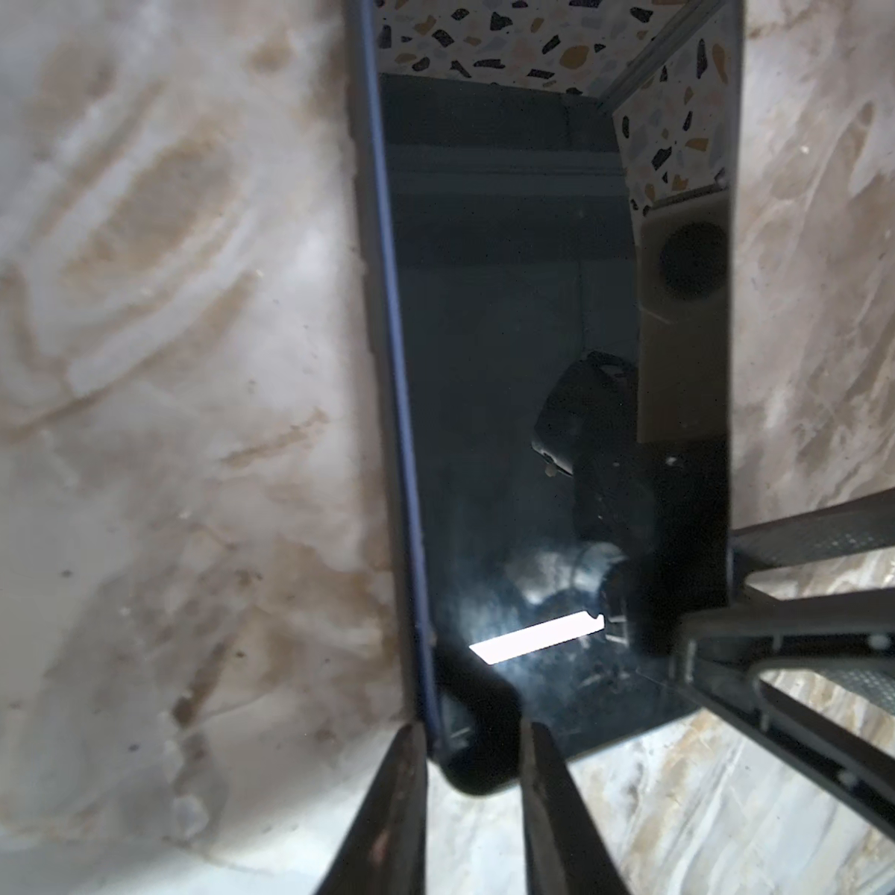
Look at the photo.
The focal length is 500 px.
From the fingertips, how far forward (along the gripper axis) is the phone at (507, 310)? 4.0 centimetres.
